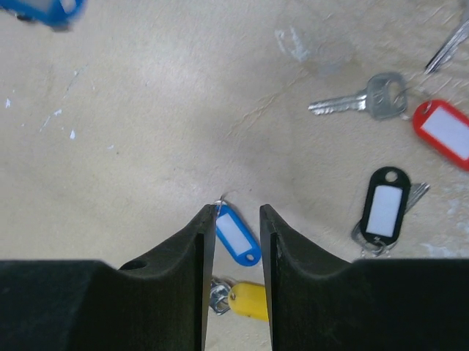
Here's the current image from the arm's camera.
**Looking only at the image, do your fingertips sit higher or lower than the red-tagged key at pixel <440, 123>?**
lower

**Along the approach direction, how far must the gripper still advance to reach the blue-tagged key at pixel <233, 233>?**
approx. 15 mm

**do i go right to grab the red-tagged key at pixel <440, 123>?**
yes

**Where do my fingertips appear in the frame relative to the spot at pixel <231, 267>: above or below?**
above

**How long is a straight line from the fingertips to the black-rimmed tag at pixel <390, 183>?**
approx. 92 mm

